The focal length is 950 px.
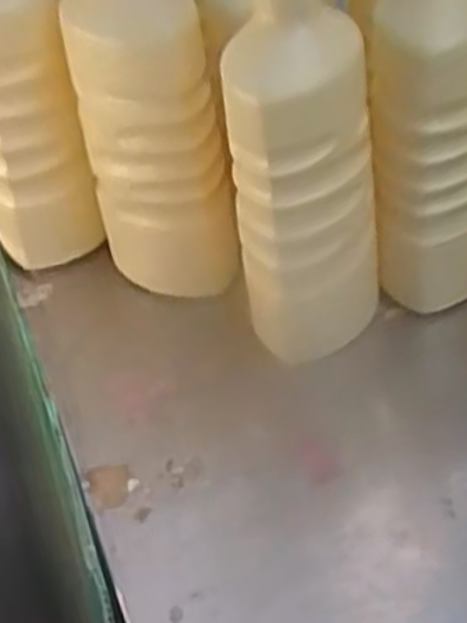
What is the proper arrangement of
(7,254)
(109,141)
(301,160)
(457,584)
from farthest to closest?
(7,254), (109,141), (301,160), (457,584)

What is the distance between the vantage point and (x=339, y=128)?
480mm

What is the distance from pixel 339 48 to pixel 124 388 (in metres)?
0.23

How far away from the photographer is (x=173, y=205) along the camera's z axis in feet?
1.84

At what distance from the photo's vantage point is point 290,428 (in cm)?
52.9

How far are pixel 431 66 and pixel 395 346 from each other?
6.81 inches

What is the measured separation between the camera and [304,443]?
1.704ft

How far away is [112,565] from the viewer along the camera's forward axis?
458 millimetres

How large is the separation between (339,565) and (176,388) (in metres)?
0.16

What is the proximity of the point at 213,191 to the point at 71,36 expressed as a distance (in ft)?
0.36

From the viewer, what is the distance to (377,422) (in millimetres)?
528

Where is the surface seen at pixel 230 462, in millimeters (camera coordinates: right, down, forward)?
(-2, 82, 517)

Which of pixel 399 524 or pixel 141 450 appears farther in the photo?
pixel 141 450

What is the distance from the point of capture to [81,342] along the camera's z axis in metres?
0.59

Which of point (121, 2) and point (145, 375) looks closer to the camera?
point (121, 2)

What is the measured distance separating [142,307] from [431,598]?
0.27 m

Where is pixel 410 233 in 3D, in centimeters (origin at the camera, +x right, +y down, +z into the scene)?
(9.9, -4.4, 53.6)

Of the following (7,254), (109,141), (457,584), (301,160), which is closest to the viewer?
(457,584)

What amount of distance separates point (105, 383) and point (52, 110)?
0.16m

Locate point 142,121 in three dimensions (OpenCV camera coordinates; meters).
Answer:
(-0.047, -0.099, 0.529)

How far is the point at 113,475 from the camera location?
20.15 inches

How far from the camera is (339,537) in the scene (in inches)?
18.42
